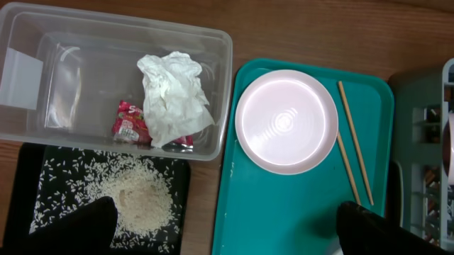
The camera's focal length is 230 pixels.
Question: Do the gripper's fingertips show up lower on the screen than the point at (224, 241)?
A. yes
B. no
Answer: B

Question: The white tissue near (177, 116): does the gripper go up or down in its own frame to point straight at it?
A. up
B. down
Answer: B

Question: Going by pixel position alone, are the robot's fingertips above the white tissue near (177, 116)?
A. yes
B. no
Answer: B

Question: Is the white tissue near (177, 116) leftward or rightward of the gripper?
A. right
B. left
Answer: B

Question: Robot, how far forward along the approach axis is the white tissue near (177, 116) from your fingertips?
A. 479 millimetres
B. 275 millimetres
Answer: B

